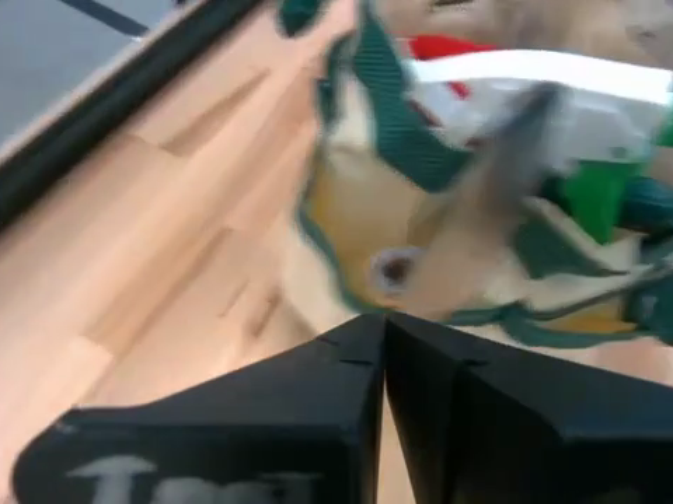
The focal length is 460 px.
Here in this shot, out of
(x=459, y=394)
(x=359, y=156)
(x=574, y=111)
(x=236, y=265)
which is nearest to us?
(x=459, y=394)

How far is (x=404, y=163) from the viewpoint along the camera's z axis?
142 millimetres

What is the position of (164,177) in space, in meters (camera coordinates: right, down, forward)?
(-0.105, -0.046, 0.278)

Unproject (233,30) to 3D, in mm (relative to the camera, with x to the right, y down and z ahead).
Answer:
(-79, -171, 350)

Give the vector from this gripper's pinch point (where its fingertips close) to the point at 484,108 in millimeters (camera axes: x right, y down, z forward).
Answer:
(30, -60, 16)

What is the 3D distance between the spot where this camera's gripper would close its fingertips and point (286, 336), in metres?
0.139

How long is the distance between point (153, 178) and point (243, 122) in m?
0.072

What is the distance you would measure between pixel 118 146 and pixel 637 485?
1.012 feet

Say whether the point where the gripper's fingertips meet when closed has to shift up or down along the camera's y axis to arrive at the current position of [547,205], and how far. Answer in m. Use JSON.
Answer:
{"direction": "up", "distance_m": 0.034}

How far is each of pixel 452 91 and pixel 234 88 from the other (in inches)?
9.12

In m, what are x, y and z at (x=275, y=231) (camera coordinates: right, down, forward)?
(-0.036, -0.012, 0.270)

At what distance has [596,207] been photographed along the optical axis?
130 millimetres

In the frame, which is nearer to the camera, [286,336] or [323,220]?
[323,220]

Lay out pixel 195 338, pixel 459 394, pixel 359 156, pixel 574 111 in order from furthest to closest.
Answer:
1. pixel 195 338
2. pixel 359 156
3. pixel 574 111
4. pixel 459 394

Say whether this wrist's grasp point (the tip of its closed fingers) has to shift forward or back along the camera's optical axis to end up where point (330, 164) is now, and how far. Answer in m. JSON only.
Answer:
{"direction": "forward", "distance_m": 0.043}

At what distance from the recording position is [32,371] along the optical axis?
21.6 centimetres

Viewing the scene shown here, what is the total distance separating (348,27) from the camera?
0.370m

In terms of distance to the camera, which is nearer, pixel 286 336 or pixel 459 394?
pixel 459 394

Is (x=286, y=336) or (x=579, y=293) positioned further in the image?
(x=286, y=336)

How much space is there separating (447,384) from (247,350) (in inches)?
7.11

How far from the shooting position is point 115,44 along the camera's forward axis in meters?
1.522

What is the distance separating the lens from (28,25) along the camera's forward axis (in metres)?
1.517

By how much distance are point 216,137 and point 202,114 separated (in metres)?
0.023

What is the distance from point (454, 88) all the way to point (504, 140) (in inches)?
0.79

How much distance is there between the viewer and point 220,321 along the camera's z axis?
0.240 metres

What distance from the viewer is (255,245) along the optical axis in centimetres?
26.4

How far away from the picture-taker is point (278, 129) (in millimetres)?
308
